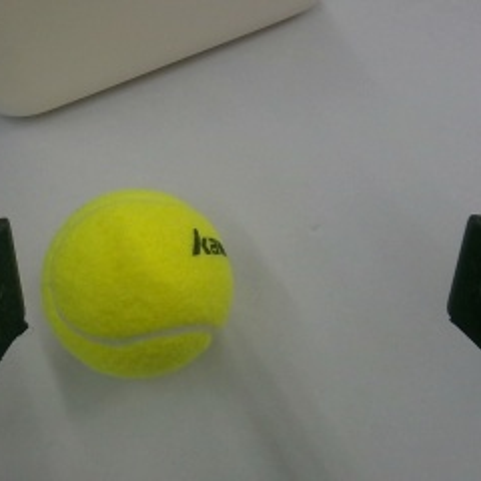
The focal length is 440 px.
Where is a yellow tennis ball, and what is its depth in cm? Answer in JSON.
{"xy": [137, 281], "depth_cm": 12.6}
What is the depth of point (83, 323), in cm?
13.0
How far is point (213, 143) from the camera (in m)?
0.236
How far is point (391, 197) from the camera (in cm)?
21.9
